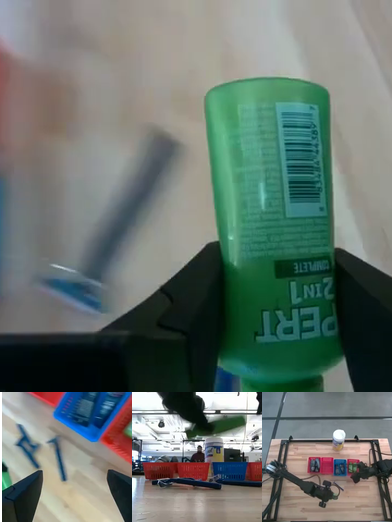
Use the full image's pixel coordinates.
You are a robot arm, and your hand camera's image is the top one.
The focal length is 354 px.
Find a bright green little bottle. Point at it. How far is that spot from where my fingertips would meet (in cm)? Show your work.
Where the fingertips would meet: at (276, 261), depth ≈ 11.0 cm
Bright green little bottle: at (267, 186), depth ≈ 8.6 cm
Ahead = object depth - fingertip depth = 8.6 - 11.0 = -2.4 cm
Right of the fingertips ≈ -0.4 cm
Down from the fingertips ≈ -2.2 cm
Distance = sqrt(ahead^2 + right^2 + down^2) = sqrt((-2.4)^2 + (-0.4)^2 + (-2.2)^2) = 3.3 cm
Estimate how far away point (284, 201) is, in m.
0.09
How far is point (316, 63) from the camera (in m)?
0.22
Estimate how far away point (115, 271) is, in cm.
19.9
